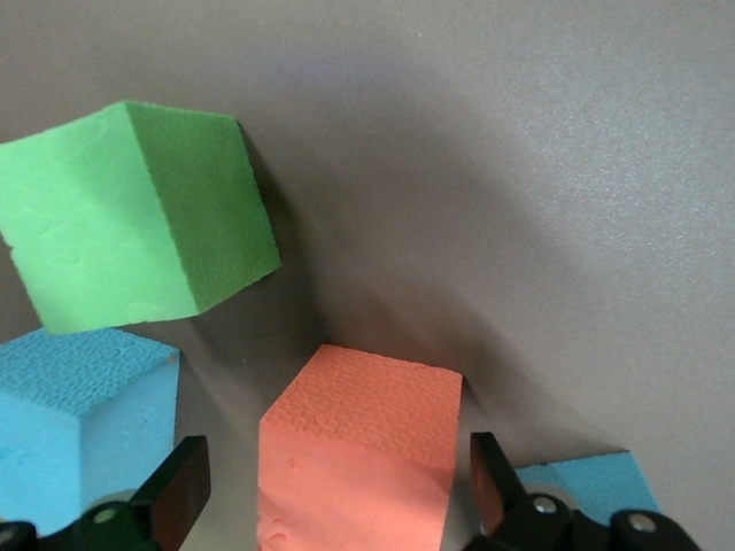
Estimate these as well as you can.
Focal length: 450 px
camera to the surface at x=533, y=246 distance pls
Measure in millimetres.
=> about 153 mm
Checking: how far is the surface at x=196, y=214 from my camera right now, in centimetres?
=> about 13.3 cm
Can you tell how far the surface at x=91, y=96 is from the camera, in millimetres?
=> about 177 mm
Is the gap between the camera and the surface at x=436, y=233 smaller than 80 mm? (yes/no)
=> no
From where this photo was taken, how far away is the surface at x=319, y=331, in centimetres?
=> about 18.1 cm
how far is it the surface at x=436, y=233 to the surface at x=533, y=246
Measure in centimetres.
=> about 3.3 cm
